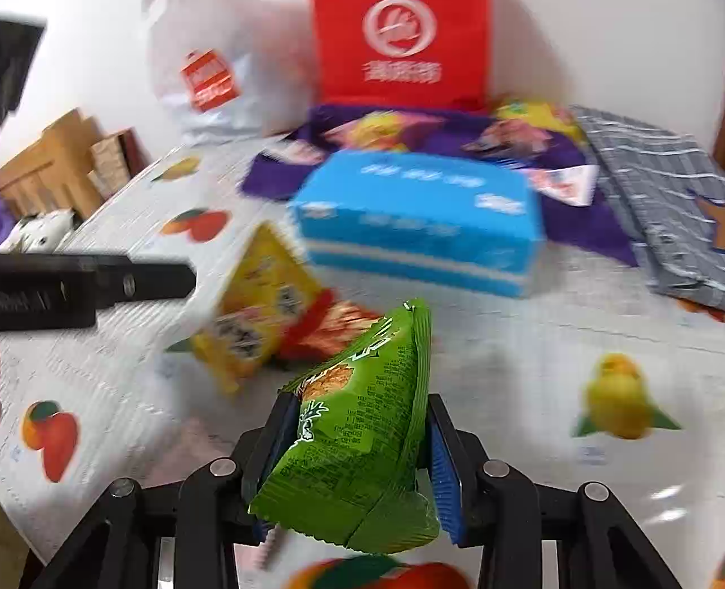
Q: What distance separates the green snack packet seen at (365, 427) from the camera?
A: 82 millimeters
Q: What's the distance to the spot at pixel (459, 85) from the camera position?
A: 373 millimeters
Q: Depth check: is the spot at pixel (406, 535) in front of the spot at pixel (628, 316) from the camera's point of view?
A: Yes
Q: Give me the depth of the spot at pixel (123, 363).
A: 197 millimeters
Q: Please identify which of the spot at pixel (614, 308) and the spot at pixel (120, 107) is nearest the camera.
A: The spot at pixel (614, 308)
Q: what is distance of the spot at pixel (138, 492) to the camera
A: 59 millimeters
